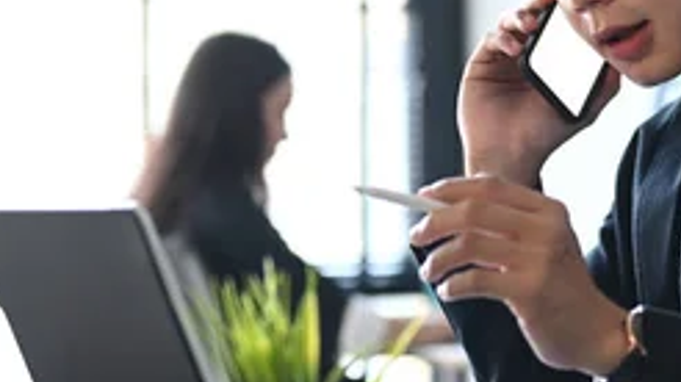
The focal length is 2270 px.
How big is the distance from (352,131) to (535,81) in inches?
129

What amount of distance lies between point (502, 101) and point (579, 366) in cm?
61

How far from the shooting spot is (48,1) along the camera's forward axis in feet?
17.1

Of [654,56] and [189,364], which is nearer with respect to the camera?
[189,364]

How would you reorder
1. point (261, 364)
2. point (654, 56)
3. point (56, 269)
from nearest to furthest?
point (261, 364)
point (56, 269)
point (654, 56)

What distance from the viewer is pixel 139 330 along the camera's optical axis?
1.55 m

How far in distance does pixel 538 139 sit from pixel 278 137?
8.47 ft

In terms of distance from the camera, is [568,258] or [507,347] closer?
[568,258]

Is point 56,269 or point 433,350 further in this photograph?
point 433,350

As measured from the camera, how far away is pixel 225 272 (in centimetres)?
467

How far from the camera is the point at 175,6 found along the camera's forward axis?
17.6 feet

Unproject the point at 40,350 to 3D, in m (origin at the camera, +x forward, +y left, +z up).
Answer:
(1.76, 0.23, -0.12)

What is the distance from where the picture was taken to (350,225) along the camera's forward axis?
5.60 m

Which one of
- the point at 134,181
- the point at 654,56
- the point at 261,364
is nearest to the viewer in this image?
the point at 261,364

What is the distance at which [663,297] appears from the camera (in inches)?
89.9

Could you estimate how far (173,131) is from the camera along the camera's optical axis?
4836mm

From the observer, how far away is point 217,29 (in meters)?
5.41

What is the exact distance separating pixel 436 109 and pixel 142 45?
86cm

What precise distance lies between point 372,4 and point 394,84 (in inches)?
8.4

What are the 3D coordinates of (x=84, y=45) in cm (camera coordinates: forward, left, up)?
(524, 59, 33)

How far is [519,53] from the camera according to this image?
2.37 meters

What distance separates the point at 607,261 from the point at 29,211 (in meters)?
0.96

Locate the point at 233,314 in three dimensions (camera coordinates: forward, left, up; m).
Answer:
(1.33, 0.06, -0.07)
